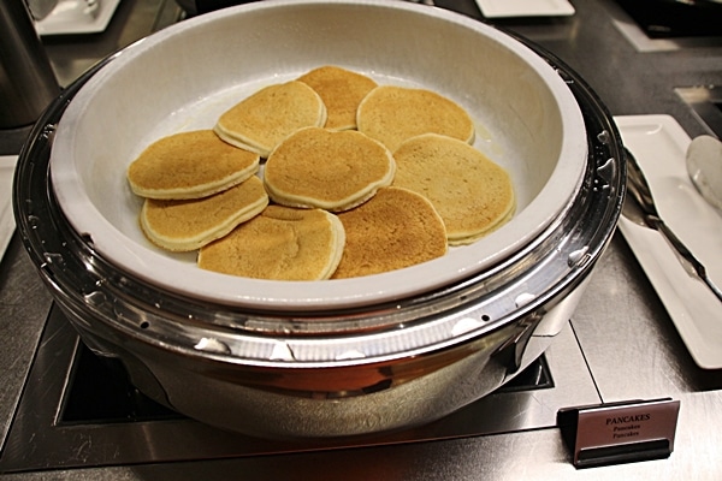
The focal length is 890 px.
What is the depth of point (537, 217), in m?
0.607
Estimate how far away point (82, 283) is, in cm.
58.4
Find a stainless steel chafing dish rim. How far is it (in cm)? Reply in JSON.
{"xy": [323, 328], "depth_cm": 55.5}
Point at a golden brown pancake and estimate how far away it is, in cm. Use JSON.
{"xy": [279, 245], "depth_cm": 66.7}
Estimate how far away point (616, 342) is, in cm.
73.9
